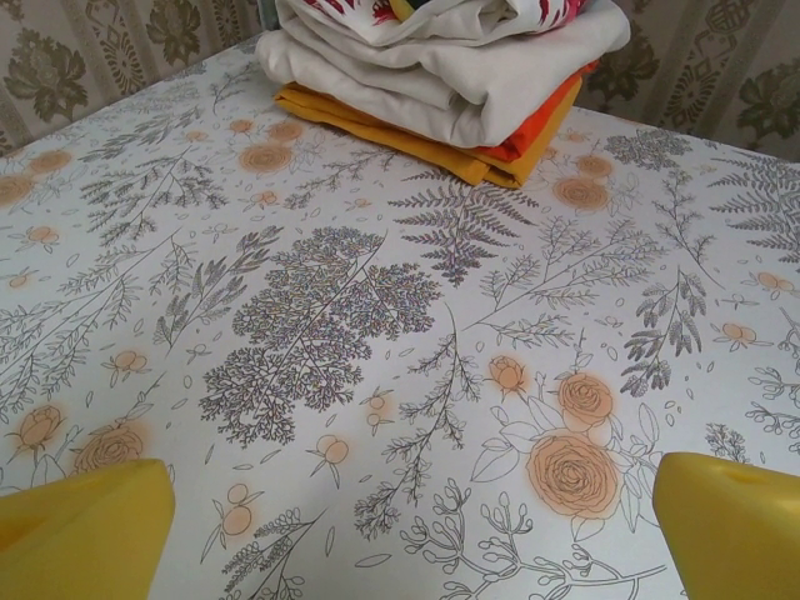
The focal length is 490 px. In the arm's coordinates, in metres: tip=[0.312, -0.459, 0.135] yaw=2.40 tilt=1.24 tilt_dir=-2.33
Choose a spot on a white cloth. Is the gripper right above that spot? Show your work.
White cloth: pixel (498, 81)
Where the gripper would land: below the picture
Error right in the picture ≈ 0.055 m
Error up in the picture ≈ 0.254 m
Picture right, in the arm's axes = (cos(yaw), sin(yaw)) = (cos(2.40), sin(2.40)) = (-0.737, 0.675)
Picture up, in the arm's axes = (-sin(yaw), cos(yaw)) = (-0.675, -0.737)
Move = error right * picture right + error up * picture up = 0.055 * (-0.737, 0.675) + 0.254 * (-0.675, -0.737) = (-0.212, -0.150) m
Target = tip + move = (0.312, -0.459) + (-0.212, -0.150) = (0.100, -0.609) m
Length of the move = sqrt((-0.212)^2 + (-0.150)^2) = 0.260 m
Lined up (within 0.02 m)? 0.260 >= 0.02, so no
